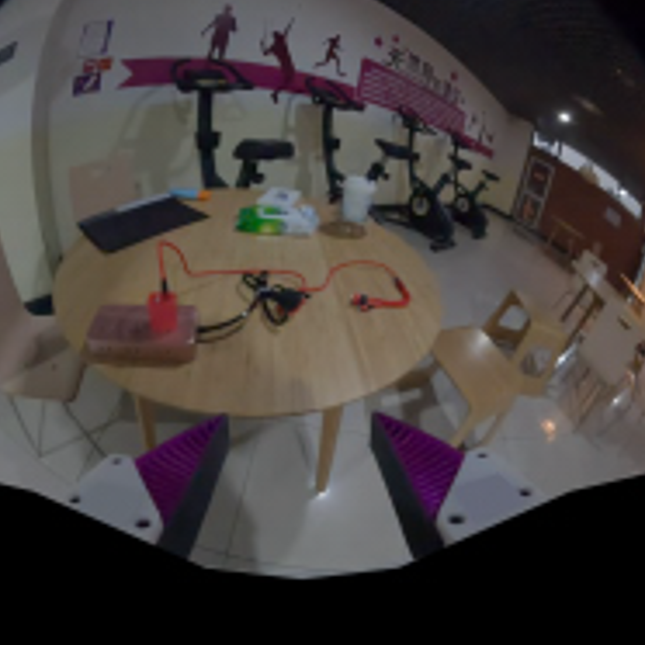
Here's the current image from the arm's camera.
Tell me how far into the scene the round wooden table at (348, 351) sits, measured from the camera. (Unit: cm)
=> 44.8
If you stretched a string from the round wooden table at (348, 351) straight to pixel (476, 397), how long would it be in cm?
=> 66.3
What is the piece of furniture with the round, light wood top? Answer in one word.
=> Table
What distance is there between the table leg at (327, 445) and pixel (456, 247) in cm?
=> 326.1
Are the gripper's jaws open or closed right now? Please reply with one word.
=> Open
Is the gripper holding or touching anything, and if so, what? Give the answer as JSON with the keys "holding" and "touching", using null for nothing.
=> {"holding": null, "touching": null}
